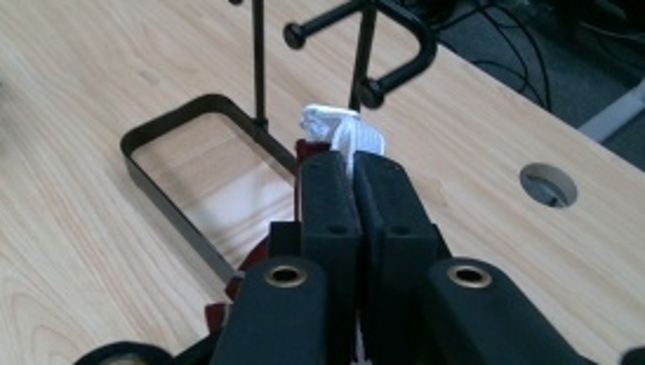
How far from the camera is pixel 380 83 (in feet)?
0.67

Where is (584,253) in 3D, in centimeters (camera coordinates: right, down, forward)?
(20.2, 5.4, 40.0)

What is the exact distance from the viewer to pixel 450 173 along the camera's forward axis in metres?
0.44

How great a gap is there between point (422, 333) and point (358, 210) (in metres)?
0.03

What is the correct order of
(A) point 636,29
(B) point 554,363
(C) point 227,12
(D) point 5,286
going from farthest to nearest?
(A) point 636,29
(C) point 227,12
(D) point 5,286
(B) point 554,363

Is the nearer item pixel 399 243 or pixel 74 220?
pixel 399 243

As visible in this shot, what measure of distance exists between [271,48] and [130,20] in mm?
152

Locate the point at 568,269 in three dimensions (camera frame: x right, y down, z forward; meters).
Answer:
(0.184, 0.065, 0.389)

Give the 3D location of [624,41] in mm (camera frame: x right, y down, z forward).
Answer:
(1047, -490, 1794)

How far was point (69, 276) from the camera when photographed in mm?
337

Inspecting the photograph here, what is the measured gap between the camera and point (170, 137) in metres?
0.41

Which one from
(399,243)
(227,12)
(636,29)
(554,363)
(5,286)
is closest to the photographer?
(554,363)

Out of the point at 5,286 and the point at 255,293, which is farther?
the point at 5,286

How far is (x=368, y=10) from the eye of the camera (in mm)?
249

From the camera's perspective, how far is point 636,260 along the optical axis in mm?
402

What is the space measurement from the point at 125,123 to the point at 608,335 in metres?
0.40

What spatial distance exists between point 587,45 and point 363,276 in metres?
1.96

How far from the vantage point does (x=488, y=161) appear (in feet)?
1.48

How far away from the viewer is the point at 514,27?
1.77m

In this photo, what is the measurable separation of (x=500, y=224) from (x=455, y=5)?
1569 mm

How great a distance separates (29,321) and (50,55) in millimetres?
273

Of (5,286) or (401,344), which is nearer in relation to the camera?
(401,344)

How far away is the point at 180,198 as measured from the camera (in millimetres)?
378
